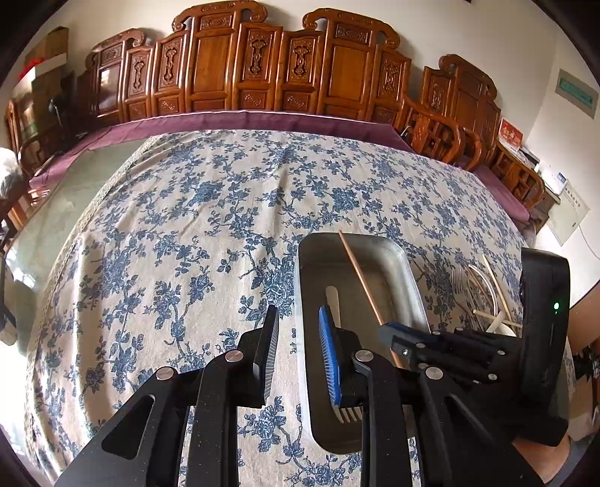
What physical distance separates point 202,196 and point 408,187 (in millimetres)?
411

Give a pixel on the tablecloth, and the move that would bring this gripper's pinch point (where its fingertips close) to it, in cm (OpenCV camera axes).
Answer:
(168,225), offset (-19.0, -7.8, 16.5)

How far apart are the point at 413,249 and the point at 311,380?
0.246 m

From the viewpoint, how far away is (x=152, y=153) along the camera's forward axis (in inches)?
16.69

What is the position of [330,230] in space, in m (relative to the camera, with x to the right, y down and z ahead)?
(0.044, -0.035, 0.326)

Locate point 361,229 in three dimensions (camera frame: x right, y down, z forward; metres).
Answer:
(0.092, -0.038, 0.336)

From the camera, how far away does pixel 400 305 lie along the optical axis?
0.788ft

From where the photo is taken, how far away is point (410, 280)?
0.224 metres

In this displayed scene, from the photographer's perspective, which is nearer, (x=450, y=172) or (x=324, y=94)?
(x=450, y=172)

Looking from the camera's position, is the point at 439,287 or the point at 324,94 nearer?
the point at 439,287

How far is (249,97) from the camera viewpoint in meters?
0.964

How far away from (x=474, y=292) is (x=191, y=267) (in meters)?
0.414

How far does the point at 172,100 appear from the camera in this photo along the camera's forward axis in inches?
35.47

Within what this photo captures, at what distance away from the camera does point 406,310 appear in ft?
0.748

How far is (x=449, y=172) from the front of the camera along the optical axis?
0.565m

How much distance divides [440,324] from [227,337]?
256 millimetres

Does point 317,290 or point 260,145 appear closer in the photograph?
point 317,290

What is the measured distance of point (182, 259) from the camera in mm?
264
